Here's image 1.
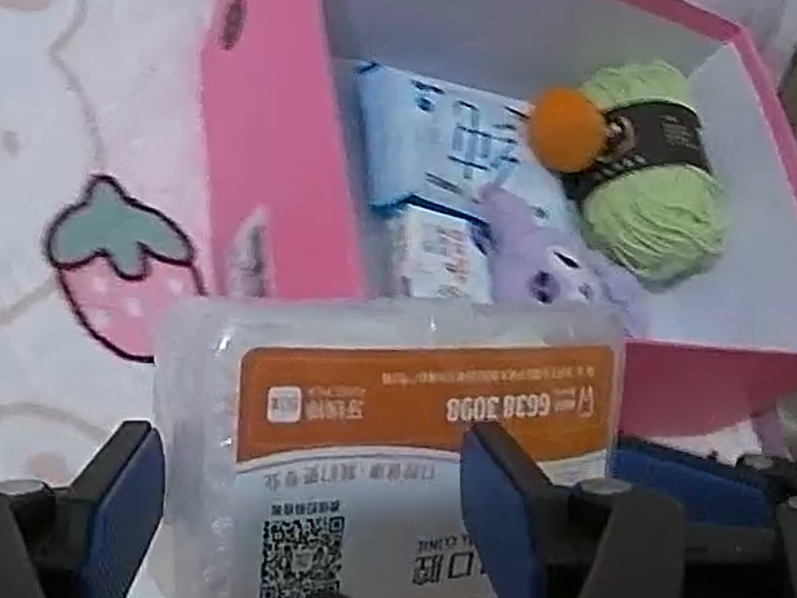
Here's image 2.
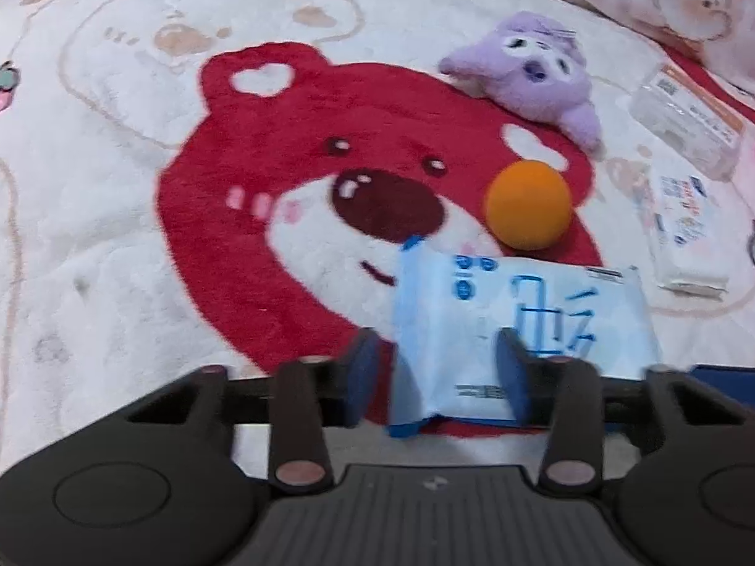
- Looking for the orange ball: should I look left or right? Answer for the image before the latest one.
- Right.
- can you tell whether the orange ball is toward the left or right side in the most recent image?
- Right.
